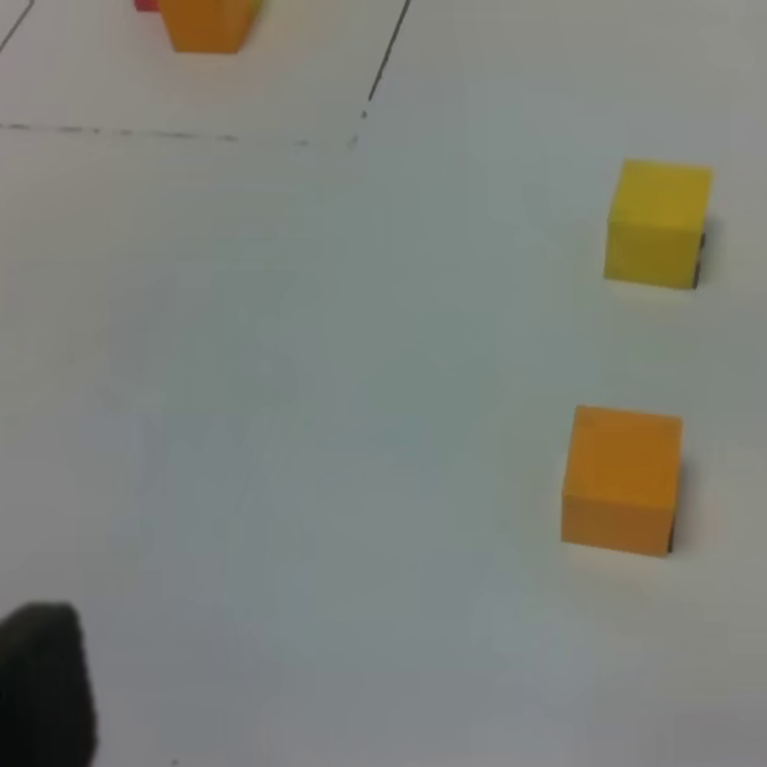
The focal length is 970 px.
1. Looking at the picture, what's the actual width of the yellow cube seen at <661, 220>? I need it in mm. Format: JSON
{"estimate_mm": 40}
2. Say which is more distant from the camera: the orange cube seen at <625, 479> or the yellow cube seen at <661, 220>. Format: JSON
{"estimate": "yellow cube"}
